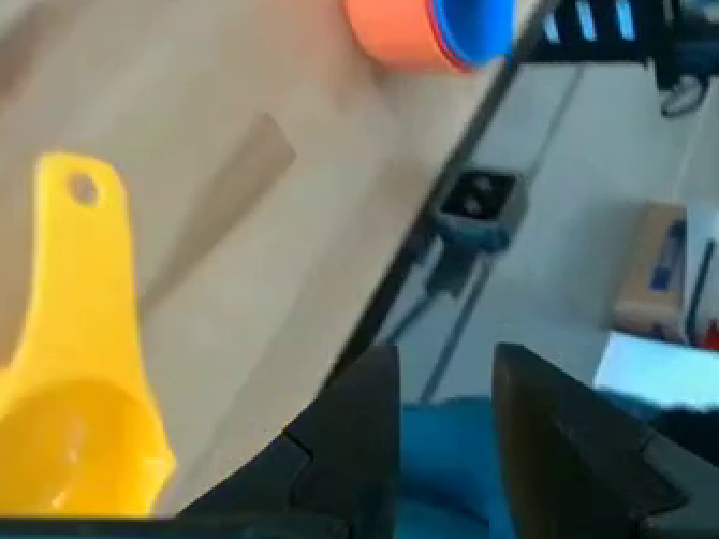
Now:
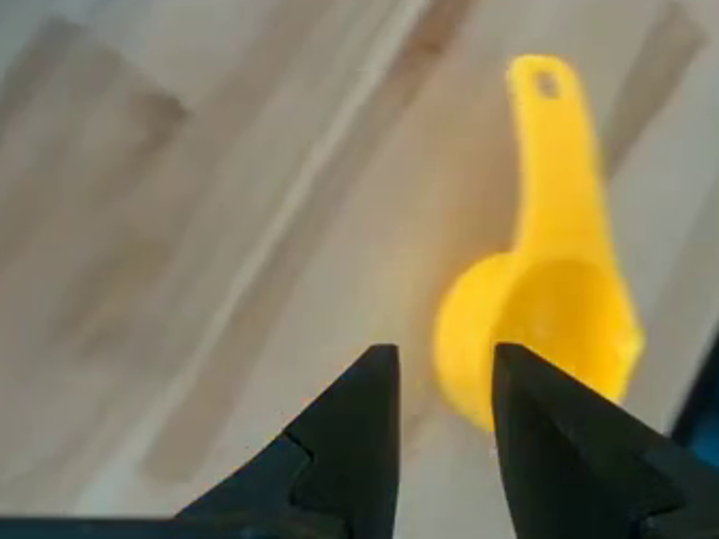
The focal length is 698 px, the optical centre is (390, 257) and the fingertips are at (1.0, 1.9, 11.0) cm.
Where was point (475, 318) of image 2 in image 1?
out of view
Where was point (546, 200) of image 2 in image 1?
[60, 313]
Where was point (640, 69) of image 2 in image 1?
[227, 174]
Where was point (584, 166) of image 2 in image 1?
[116, 280]
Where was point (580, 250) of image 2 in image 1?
[101, 369]
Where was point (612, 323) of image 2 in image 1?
[145, 445]
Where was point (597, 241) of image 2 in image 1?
[126, 360]
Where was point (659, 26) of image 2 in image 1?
[251, 137]
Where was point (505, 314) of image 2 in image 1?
out of view
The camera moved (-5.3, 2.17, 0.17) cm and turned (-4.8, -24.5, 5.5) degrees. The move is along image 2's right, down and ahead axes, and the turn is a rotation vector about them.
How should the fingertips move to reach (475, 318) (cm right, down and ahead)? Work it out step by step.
Same point in image 1: out of view, so can't triangulate
Depth ≈ 23.1 cm
Right of the camera = (x - centre x) * depth / focal length = (475 - 390) * 23.1 / 698 = 2.8 cm
Down from the camera = (y - centre y) * depth / focal length = (318 - 257) * 23.1 / 698 = 2.0 cm
From the fingertips = (right, down, depth) - fingertips = (2.8, 2.0, 23.1) - (1.0, 1.9, 11.0) = (1.8, 0.1, 12.1) cm
Between the fingers? no
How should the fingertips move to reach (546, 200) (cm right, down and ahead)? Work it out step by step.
Same point in image 1: (60, 313)
Lens distortion: small
Corrected for the turn = (60, 313) rotated by (4.8, 24.5, -5.5) degrees = (384, 266)
Parallax in x = 384 - 546 = -162 px
Pixels from centre = 384 - 390 = -6 px
Depth = (focal length * move right - pixels from centre * move ahead) / parallax = (698 * (-5.3) - (-6) * 0.17) / (-162) = (-3699.4 - (-1.02)) / (-162) = -3698.38 / (-162) = 22.8 cm
Right of the camera = (x - centre x) * depth / focal length = (546 - 390) * 22.8 / 698 = 5.1 cm
Down from the camera = (y - centre y) * depth / focal length = (200 - 257) * 22.8 / 698 = -1.9 cm
From the fingertips = (right, down, depth) - fingertips = (5.1, -1.9, 22.8) - (1.0, 1.9, 11.0) = (4.1, -3.8, 11.8) cm
Between the fingers? no
